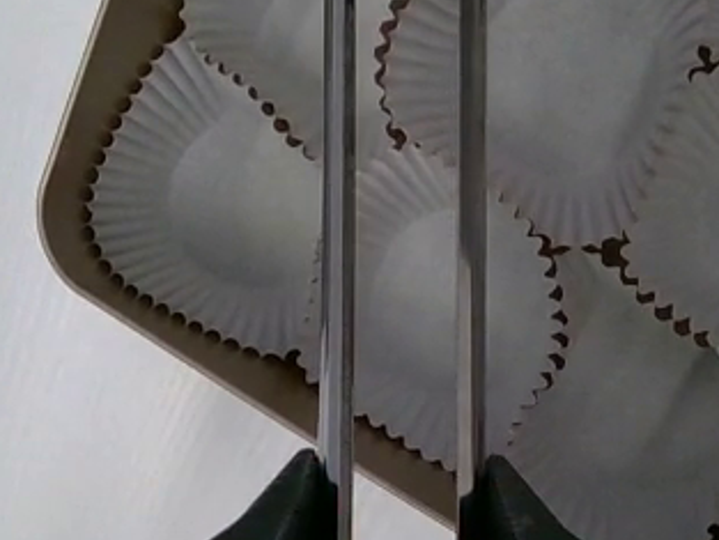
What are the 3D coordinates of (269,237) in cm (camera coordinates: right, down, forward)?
(-2.5, -0.9, 25.9)

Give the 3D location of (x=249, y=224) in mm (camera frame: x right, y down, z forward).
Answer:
(-31, -13, 261)

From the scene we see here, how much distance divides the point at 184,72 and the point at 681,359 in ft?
0.486

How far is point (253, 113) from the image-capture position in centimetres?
25.6

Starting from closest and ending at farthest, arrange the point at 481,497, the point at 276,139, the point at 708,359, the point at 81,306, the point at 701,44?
the point at 481,497
the point at 701,44
the point at 708,359
the point at 276,139
the point at 81,306

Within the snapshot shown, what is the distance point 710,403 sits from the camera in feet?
0.730

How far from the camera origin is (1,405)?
30.7 cm

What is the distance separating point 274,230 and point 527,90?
8.0 centimetres

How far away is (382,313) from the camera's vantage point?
25.1 centimetres

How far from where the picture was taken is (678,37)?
208mm

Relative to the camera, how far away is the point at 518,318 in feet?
0.696

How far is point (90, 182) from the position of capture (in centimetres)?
23.5

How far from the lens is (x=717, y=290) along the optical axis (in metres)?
0.209

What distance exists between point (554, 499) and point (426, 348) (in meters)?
0.055

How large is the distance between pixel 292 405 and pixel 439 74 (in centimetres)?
8.6

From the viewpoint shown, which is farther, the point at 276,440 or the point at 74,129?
the point at 276,440

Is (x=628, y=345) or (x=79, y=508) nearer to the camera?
(x=628, y=345)

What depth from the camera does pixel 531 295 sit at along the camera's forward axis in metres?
0.210

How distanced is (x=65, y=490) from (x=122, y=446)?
30 millimetres

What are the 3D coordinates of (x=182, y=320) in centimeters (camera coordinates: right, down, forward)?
(-4.4, 1.3, 23.0)

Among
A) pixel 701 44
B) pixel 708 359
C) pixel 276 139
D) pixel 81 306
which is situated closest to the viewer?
pixel 701 44

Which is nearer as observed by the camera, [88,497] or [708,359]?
[708,359]

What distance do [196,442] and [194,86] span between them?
0.108 m
